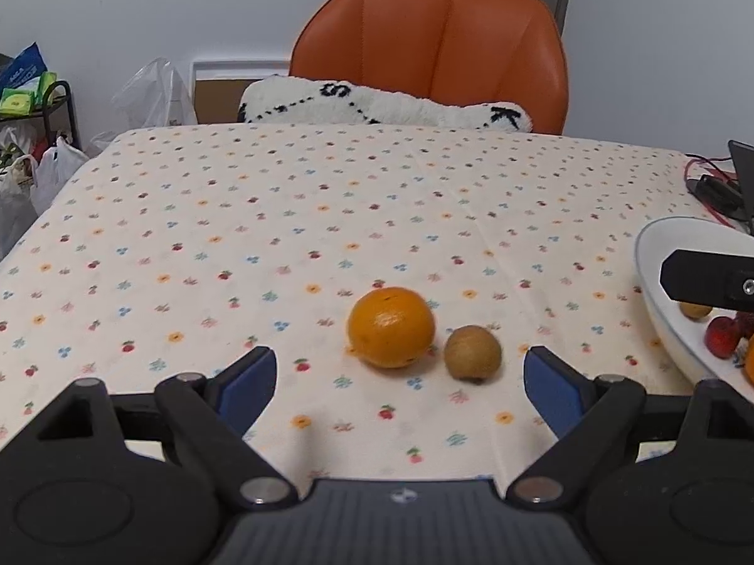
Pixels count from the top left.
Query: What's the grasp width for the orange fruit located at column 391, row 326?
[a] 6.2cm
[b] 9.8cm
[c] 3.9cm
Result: c
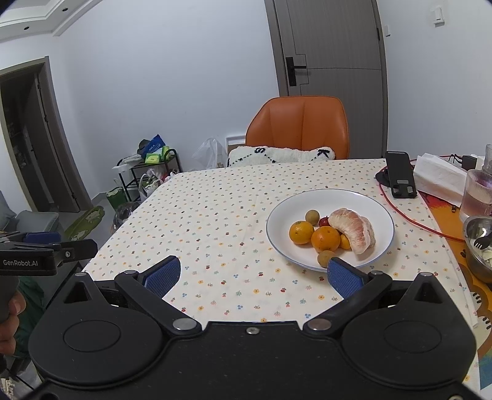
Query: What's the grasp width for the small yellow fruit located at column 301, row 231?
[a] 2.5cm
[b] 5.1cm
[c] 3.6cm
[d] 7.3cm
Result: c
